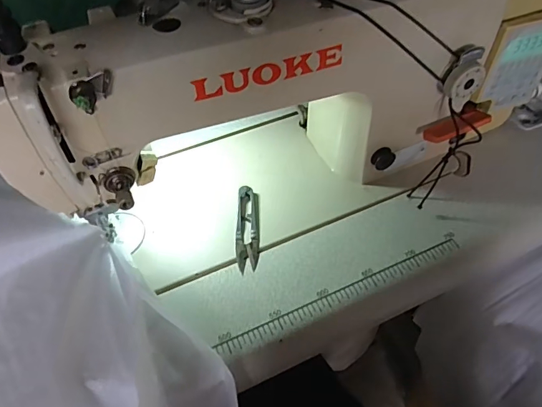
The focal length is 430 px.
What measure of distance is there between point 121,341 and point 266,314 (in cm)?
13.4

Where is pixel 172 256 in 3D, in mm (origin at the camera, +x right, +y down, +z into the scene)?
(-103, 55, 454)

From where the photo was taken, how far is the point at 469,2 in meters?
0.377

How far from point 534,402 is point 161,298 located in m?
0.481

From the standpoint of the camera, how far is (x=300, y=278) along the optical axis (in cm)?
43.5

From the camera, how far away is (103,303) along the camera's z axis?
1.369ft

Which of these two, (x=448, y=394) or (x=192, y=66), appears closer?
(x=192, y=66)

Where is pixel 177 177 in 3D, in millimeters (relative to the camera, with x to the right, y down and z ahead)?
(-114, -32, 524)

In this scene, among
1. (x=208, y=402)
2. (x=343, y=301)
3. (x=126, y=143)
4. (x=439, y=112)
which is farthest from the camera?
(x=439, y=112)

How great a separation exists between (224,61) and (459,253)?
306mm

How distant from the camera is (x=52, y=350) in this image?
374 mm

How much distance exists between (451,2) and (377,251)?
244 mm

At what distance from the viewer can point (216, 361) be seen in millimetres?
387

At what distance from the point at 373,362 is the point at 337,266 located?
0.730 m

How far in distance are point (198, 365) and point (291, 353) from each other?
3.40 inches

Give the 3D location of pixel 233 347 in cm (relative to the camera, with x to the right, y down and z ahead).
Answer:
(-3.4, 12.9, 39.5)

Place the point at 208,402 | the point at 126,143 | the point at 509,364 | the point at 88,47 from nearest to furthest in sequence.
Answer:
the point at 88,47
the point at 126,143
the point at 208,402
the point at 509,364

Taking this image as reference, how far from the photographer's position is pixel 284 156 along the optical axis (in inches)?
21.70

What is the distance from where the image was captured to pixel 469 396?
0.602 metres

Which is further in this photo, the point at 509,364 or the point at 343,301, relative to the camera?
the point at 509,364

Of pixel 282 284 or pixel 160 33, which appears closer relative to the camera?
pixel 160 33

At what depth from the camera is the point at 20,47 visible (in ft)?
0.995

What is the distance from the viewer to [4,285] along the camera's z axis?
39.7 cm
